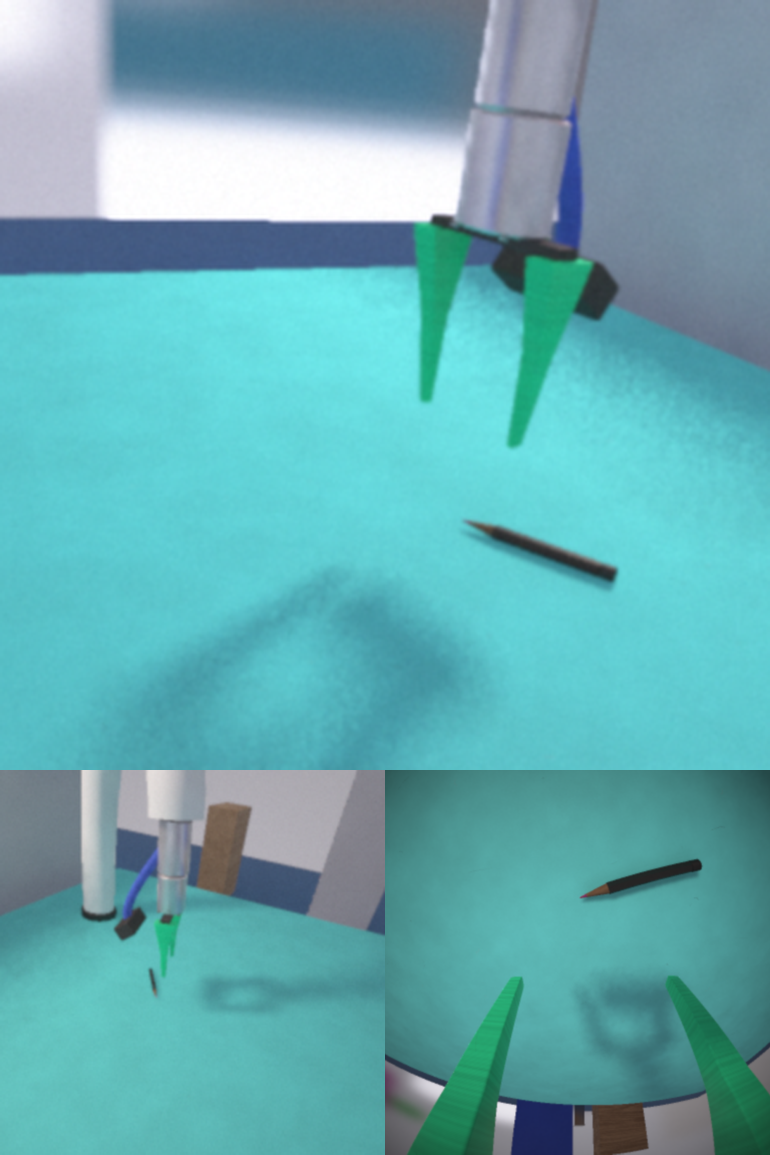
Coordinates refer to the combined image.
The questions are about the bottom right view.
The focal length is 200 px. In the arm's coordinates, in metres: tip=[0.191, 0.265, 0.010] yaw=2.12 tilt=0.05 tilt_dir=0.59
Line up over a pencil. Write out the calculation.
Pencil: pixel (646, 877)
Spot straight below the gripper: (587, 914)
Offset right in the image ≈ 0.038 m
Offset up in the image ≈ 0.031 m
Image right, in the arm's axes = (cos(yaw), sin(yaw)) = (cos(2.12), sin(2.12)) = (-0.522, 0.853)
Image up, in the arm's axes = (-sin(yaw), cos(yaw)) = (-0.853, -0.522)
Move = offset right · image right + offset up · image up = 0.038 · (-0.522, 0.853) + 0.031 · (-0.853, -0.522) = (-0.046, 0.016) m
Goal = tip + move = (0.191, 0.265) + (-0.046, 0.016) = (0.145, 0.281) m
Distance to move = √((-0.046)² + 0.016²) = 0.049 m
Lined up before the move (within 0.02 m)? 0.049 ≥ 0.02, so no
